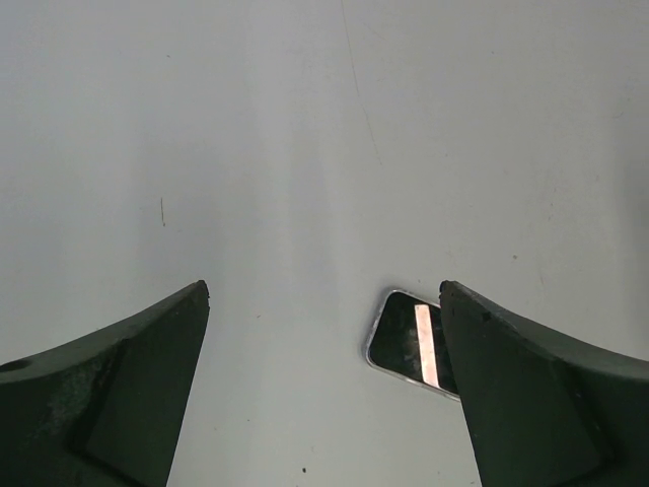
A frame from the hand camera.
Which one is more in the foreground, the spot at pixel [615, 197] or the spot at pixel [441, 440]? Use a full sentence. Looking at the spot at pixel [615, 197] and the spot at pixel [441, 440], what sits nearer the lens is the spot at pixel [441, 440].
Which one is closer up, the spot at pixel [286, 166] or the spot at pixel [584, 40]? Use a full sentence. From the camera's viewpoint, the closer of the spot at pixel [286, 166] and the spot at pixel [584, 40] is the spot at pixel [286, 166].
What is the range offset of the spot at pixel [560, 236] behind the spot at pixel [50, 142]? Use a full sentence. In this image, the spot at pixel [560, 236] is behind the spot at pixel [50, 142] by roughly 6.9 cm.
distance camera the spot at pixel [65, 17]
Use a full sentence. From the lens, the spot at pixel [65, 17] is about 34.8 cm away.
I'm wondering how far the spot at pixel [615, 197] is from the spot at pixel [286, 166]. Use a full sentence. From the spot at pixel [286, 166] to the spot at pixel [615, 197] it is 35.0 cm.
